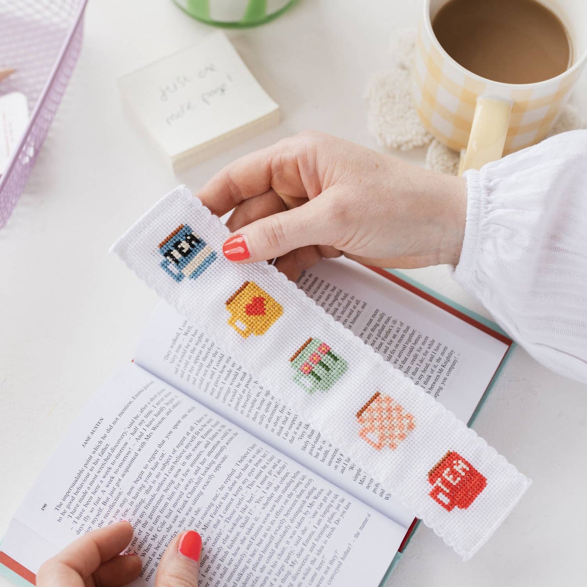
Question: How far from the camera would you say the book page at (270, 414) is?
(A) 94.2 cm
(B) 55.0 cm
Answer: B

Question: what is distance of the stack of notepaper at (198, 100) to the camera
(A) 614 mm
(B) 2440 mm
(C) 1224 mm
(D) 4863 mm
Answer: A

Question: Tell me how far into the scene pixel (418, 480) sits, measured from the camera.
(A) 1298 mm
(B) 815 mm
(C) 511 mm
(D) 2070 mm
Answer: C

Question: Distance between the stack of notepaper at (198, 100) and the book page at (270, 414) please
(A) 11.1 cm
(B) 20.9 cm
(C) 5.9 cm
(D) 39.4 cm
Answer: B

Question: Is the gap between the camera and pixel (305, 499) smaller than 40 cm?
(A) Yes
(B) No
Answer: B

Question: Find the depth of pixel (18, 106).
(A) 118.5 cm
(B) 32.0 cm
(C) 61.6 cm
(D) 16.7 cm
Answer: C

